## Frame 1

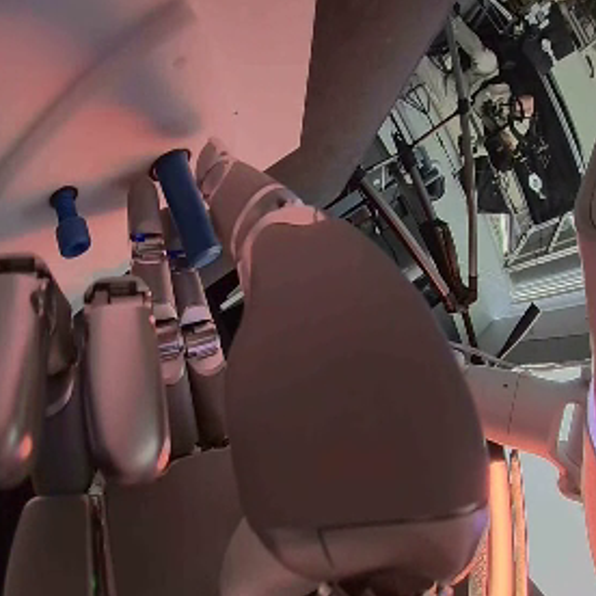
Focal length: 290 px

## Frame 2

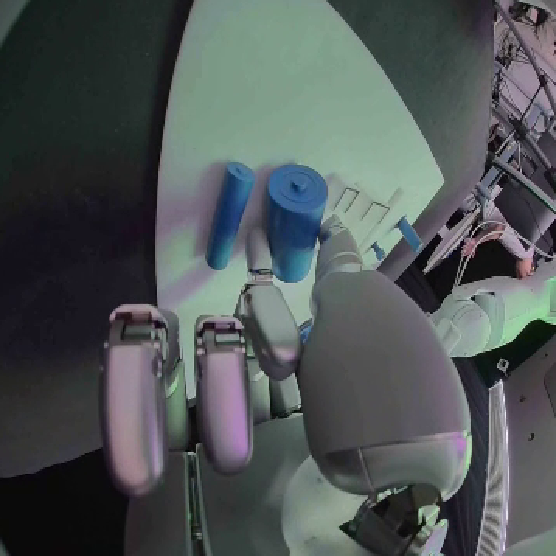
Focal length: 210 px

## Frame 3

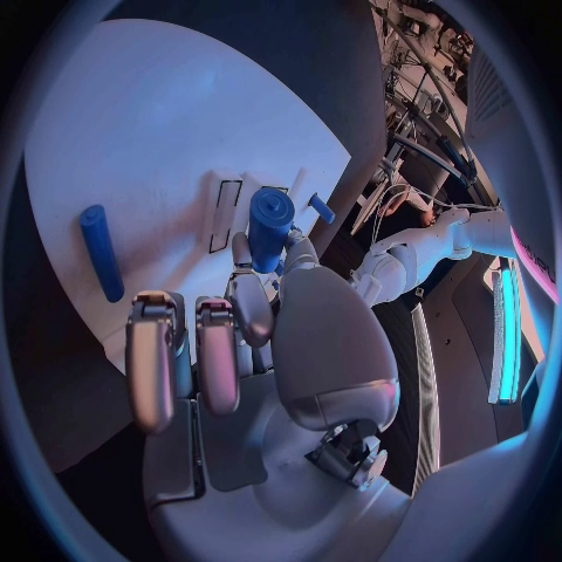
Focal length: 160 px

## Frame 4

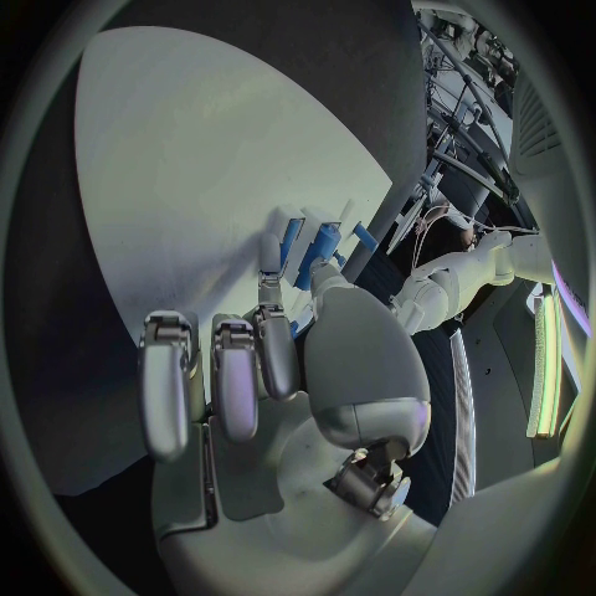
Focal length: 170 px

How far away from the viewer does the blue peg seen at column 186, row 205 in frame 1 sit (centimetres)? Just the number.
11.4
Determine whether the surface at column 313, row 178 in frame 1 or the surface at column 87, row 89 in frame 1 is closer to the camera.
surface at column 87, row 89 in frame 1
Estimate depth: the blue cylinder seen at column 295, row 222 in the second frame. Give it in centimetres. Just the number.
10.6
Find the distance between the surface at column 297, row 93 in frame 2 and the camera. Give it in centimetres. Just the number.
8.8
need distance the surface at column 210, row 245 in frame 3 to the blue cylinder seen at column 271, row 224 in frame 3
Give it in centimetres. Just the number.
6.0
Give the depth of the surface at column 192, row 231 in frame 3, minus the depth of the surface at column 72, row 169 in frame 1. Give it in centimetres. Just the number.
3.3
